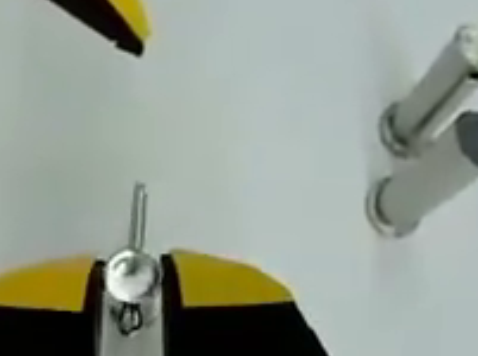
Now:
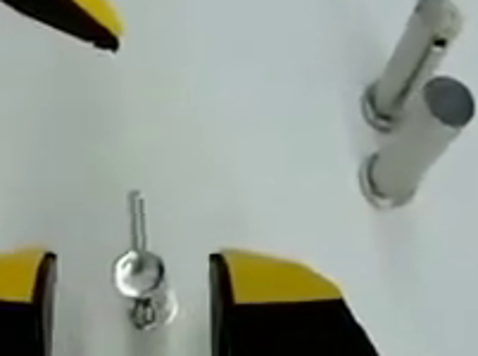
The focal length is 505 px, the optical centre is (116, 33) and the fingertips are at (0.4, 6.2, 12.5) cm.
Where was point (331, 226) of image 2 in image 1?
[328, 245]
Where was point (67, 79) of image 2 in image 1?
[82, 61]
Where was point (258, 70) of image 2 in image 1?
[282, 74]
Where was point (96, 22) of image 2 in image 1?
[123, 21]
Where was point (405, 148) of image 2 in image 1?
[421, 177]
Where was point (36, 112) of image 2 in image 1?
[48, 90]
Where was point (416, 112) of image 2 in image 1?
[443, 144]
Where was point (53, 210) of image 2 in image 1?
[60, 196]
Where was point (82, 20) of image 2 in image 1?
[109, 16]
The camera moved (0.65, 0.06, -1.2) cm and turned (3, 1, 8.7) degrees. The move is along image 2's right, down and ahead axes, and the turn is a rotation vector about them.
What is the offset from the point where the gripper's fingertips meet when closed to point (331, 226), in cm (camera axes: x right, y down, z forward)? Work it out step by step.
In image 1: (328, 245)
Lens distortion: too large to triangulate
Depth by eye ≈ 17.3 cm
Right of the camera ≈ 8.3 cm
Down from the camera ≈ 7.5 cm
From the fingertips = (right, down, depth) - fingertips = (8.3, 7.5, 17.3) - (0.4, 6.2, 12.5) = (7.9, 1.3, 4.8) cm
Between the fingers? no
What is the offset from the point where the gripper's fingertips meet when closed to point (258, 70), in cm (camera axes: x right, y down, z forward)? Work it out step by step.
In image 1: (282, 74)
Lens distortion: too large to triangulate
Depth by eye ≈ 22.5 cm
Right of the camera ≈ 6.5 cm
Down from the camera ≈ 1.7 cm
From the fingertips = (right, down, depth) - fingertips = (6.5, 1.7, 22.5) - (0.4, 6.2, 12.5) = (6.1, -4.5, 10.0) cm
Between the fingers? no
